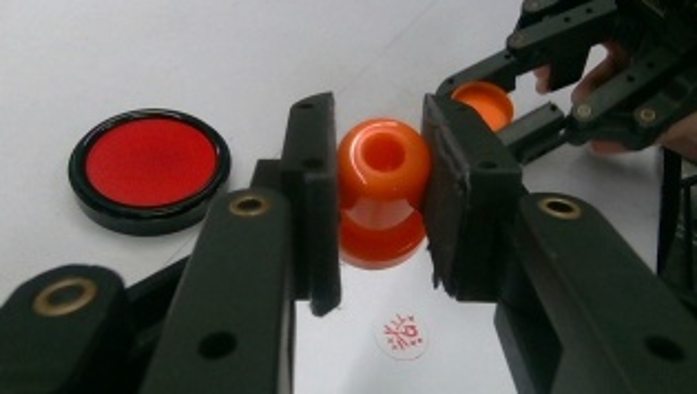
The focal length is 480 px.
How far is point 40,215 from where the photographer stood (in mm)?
199

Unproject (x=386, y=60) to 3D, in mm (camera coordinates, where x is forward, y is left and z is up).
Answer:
(330, -26, 94)

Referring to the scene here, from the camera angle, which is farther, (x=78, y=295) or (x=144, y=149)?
(x=144, y=149)

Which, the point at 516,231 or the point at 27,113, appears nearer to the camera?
the point at 516,231

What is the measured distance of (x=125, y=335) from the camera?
61 millimetres

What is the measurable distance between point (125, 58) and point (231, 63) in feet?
0.199

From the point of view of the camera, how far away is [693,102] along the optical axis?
0.185 metres

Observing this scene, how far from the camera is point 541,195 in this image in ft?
0.255

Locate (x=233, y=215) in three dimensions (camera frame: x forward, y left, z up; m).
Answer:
(0.072, 0.017, -0.003)

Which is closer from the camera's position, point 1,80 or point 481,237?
point 481,237

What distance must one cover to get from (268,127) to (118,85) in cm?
8.6

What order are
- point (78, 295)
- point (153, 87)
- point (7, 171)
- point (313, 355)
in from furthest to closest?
1. point (153, 87)
2. point (7, 171)
3. point (313, 355)
4. point (78, 295)

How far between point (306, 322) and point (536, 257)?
137 millimetres

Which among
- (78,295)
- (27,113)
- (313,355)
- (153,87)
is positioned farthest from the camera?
(153,87)

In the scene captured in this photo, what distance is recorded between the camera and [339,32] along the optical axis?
34.4cm

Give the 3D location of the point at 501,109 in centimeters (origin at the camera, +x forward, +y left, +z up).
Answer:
(20.3, -6.5, 3.7)

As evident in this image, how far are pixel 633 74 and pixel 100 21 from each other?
0.295 metres

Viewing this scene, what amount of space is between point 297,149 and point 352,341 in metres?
0.126

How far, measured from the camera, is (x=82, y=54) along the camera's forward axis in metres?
0.271

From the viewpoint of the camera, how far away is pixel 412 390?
7.23 inches

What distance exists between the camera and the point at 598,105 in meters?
0.188

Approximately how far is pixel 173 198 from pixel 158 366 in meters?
0.166

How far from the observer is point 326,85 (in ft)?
0.978
